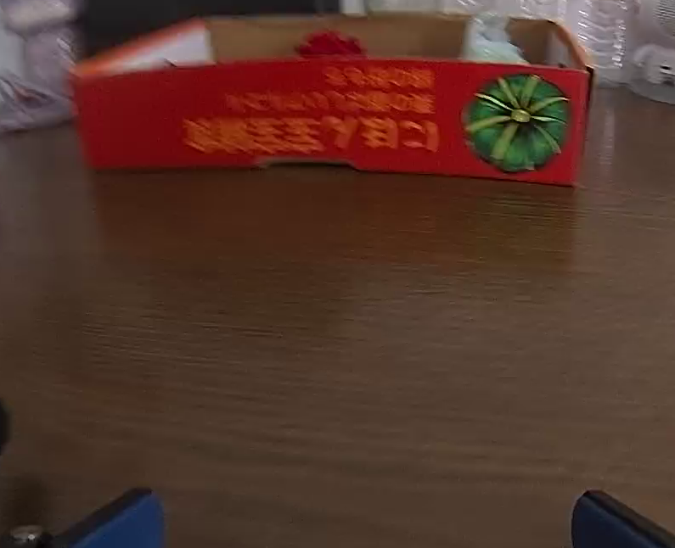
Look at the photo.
the red cardboard box at pixel (326, 125) further from lens than the spot at (464, 302)
True or false?
Answer: True.
If you measured straight from the spot at (483, 379) to the red cardboard box at pixel (326, 125) with a ruler, what would you get? I need it in cm. Leave out the unit.
Answer: 20.2
I need to know which of the spot at (483, 379) and the spot at (419, 469) is farther from the camera.
Answer: spot at (483, 379)
In this picture, how far from the camera is the spot at (32, 389)? I need it in cm. Leave out the unit.
Answer: 21.7
Pick the nearer of the spot at (559, 123) and the spot at (143, 57).
Answer: spot at (559, 123)
